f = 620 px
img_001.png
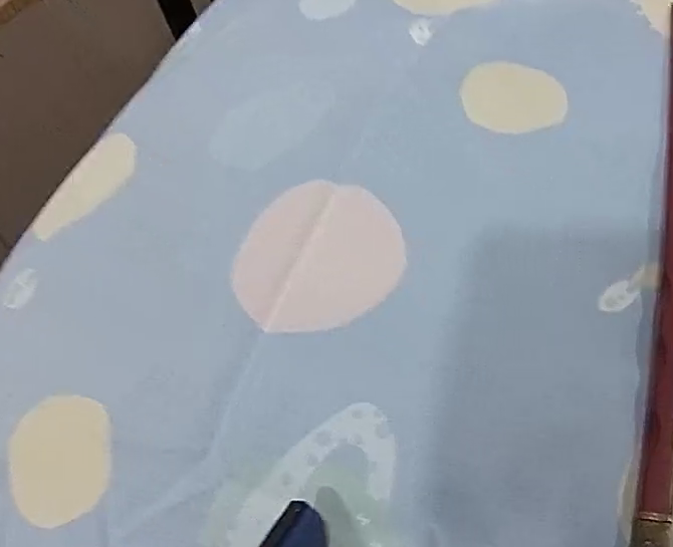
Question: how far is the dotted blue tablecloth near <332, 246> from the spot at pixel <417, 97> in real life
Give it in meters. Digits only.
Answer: 0.064

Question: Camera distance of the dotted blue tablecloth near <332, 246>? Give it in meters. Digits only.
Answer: 0.166

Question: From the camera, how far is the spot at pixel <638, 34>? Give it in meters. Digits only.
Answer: 0.196

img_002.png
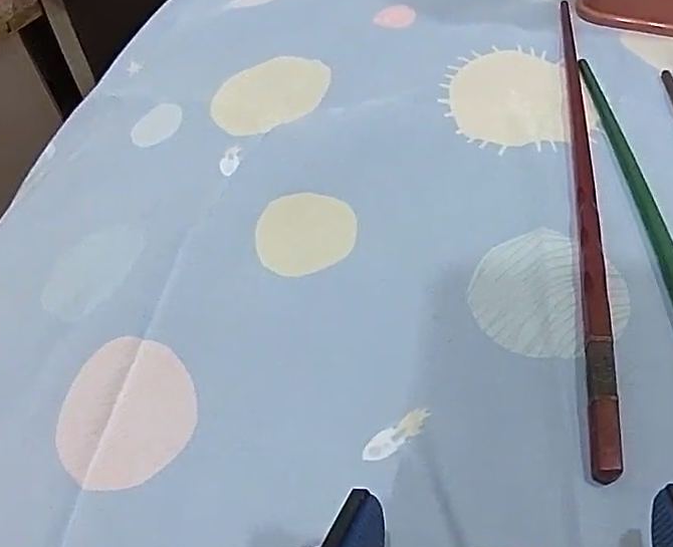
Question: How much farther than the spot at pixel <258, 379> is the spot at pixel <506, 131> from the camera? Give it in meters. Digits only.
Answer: 0.048

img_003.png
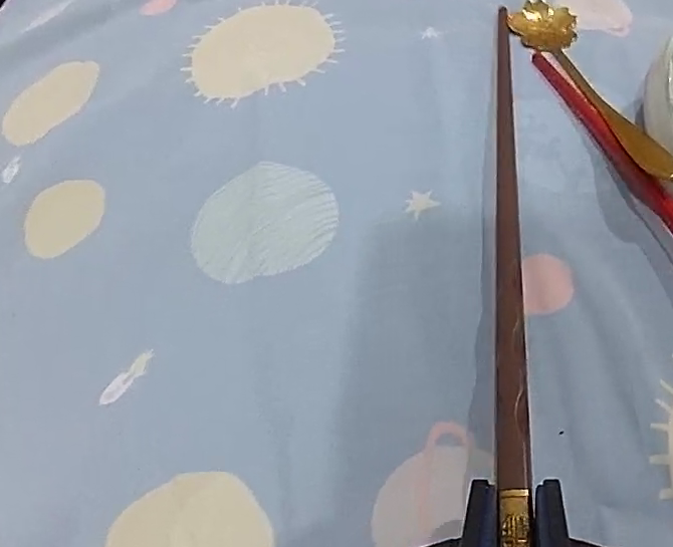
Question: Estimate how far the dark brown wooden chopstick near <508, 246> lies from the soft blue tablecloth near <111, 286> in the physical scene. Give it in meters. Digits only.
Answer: 0.123

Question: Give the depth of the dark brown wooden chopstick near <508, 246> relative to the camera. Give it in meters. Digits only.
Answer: 0.164

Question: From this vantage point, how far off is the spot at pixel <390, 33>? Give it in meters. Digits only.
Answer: 0.242

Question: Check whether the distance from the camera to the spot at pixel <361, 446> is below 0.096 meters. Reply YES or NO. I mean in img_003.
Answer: NO

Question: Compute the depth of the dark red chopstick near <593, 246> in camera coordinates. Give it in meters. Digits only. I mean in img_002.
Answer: 0.180

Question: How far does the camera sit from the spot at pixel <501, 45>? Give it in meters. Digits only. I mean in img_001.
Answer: 0.204

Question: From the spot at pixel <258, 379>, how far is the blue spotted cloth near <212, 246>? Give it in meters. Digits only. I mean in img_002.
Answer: 0.056

